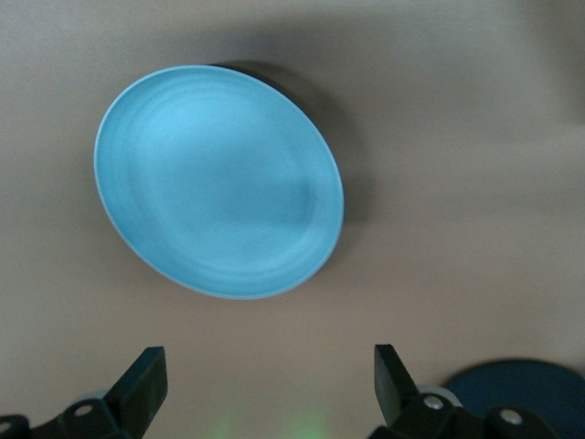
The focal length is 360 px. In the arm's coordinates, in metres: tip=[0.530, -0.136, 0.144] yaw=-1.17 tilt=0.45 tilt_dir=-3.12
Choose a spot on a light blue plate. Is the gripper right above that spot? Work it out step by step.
Light blue plate: at (218, 178)
Going straight down, the gripper lands at: (311, 201)
Error right in the image ≈ -0.080 m
Error up in the image ≈ 0.014 m
Image right, in the arm's axes = (cos(yaw), sin(yaw)) = (cos(-1.17), sin(-1.17)) = (0.390, -0.921)
Image up, in the arm's axes = (-sin(yaw), cos(yaw)) = (0.921, 0.390)
Move = error right · image right + error up · image up = -0.080 · (0.390, -0.921) + 0.014 · (0.921, 0.390) = (-0.018, 0.079) m
New position = tip + move = (0.530, -0.136) + (-0.018, 0.079) = (0.512, -0.057) m
Length of the move = √((-0.018)² + 0.079²) = 0.081 m
Lined up (within 0.02 m)? 0.081 ≥ 0.02, so no
